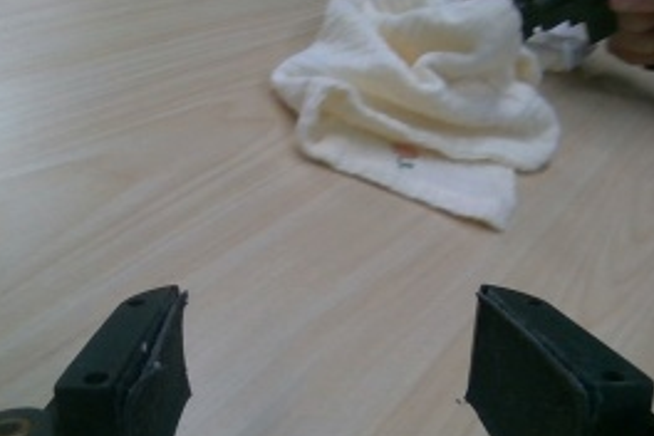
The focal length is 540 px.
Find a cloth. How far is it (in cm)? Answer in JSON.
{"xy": [427, 97], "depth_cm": 27.0}
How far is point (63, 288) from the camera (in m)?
0.178
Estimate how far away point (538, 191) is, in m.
0.281
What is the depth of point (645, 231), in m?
0.281
